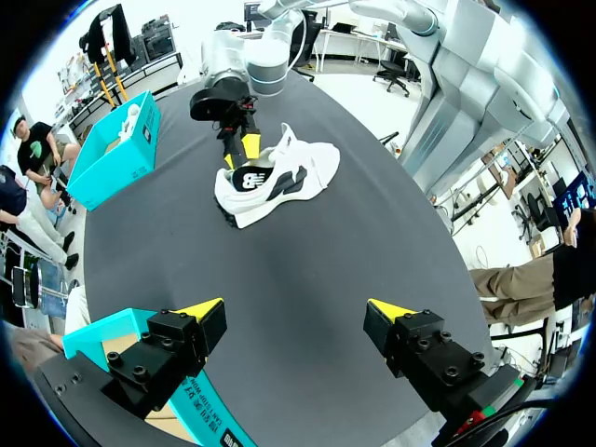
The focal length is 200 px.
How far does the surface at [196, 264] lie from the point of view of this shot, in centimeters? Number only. 34.9
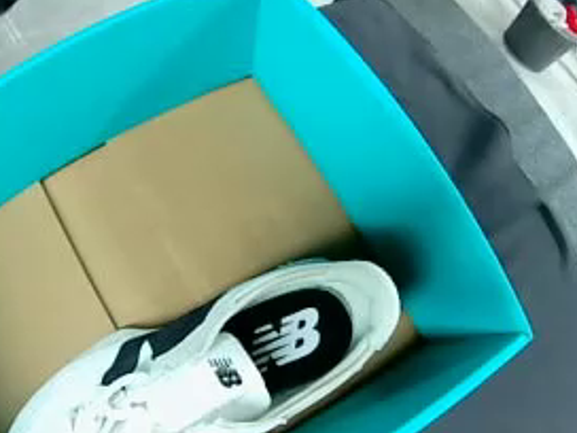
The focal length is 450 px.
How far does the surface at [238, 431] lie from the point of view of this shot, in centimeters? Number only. 22.7
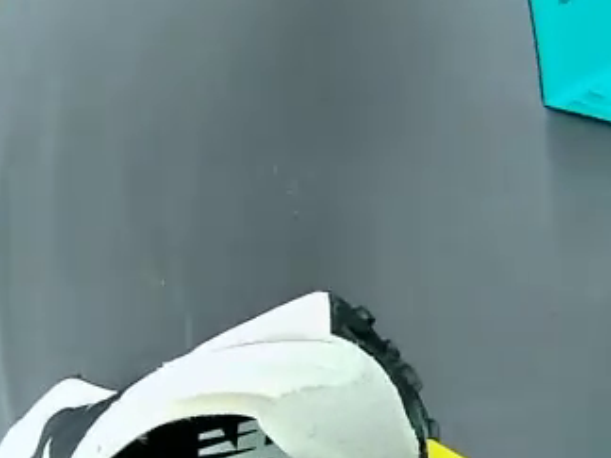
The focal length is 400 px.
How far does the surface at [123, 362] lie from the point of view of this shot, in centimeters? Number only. 29.1
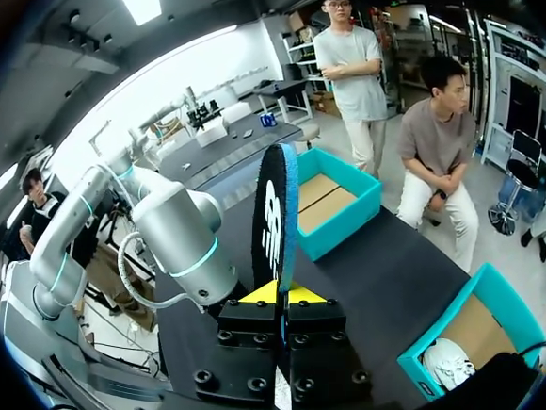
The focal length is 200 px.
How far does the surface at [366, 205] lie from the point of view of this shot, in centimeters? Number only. 56.6
